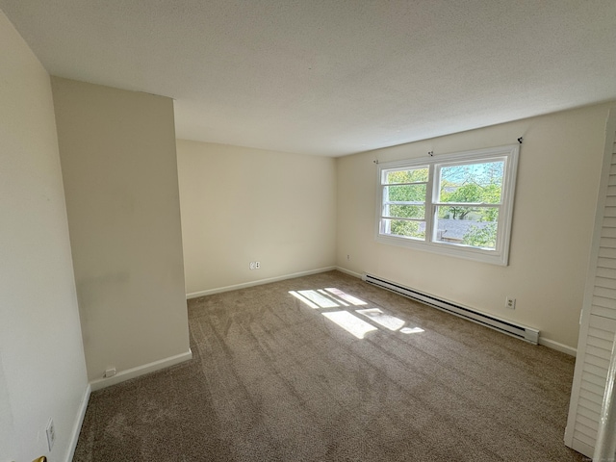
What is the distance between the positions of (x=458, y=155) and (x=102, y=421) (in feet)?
13.6

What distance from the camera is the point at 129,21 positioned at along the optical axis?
116cm

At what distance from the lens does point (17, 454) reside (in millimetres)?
932

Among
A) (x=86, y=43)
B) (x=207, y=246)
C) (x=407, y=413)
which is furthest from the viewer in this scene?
(x=207, y=246)

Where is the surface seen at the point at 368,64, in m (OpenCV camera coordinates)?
(0.36, -1.00, 1.51)

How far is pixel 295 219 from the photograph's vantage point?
4613 millimetres

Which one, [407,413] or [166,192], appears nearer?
[407,413]

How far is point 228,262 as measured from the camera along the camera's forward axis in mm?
3986

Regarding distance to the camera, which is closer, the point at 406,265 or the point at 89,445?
the point at 89,445

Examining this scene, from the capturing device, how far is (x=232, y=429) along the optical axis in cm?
164

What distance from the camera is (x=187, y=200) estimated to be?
3.53 meters

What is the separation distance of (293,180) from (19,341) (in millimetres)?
3793

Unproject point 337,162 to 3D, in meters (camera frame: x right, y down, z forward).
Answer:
(0.57, -1.34, 4.95)

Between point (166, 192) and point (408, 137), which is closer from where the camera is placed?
point (166, 192)

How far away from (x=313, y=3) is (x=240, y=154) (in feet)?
9.97

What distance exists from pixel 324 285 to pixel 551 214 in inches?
117

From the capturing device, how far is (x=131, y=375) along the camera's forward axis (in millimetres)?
2100

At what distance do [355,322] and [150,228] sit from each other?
2.37 m

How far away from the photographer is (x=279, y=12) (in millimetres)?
1096

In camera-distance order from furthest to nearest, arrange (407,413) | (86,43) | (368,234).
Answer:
(368,234) > (407,413) > (86,43)

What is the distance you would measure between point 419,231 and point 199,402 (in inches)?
131

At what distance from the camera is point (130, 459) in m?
1.46

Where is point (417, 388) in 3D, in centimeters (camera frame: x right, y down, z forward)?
(86, 124, 199)
